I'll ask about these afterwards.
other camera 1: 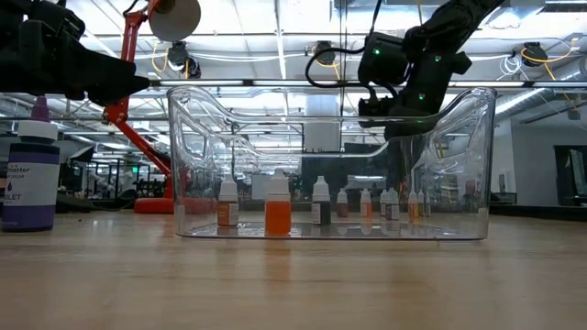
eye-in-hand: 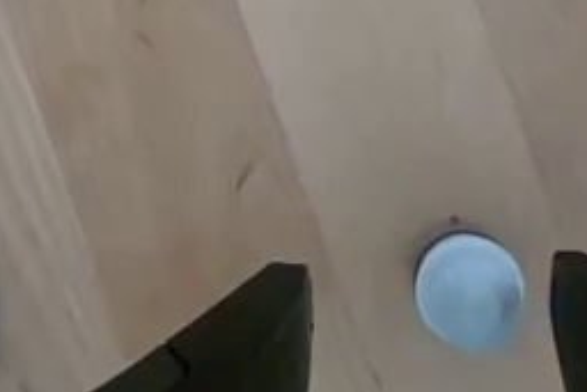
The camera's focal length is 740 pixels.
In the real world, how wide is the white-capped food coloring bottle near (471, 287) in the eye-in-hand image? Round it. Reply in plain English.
The white-capped food coloring bottle near (471, 287) in the eye-in-hand image is approximately 2 cm in width.
